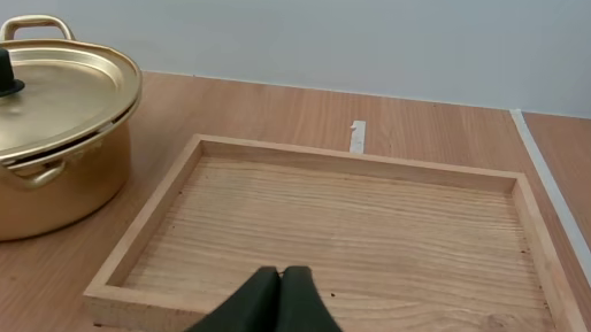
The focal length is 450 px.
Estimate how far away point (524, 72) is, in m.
0.453
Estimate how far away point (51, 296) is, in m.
0.253
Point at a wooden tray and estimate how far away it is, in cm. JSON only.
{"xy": [431, 259], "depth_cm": 28.5}
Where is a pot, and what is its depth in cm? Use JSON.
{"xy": [48, 103], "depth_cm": 28.1}
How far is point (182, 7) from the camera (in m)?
0.450
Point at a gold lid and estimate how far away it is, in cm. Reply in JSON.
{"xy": [82, 86], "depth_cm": 30.6}
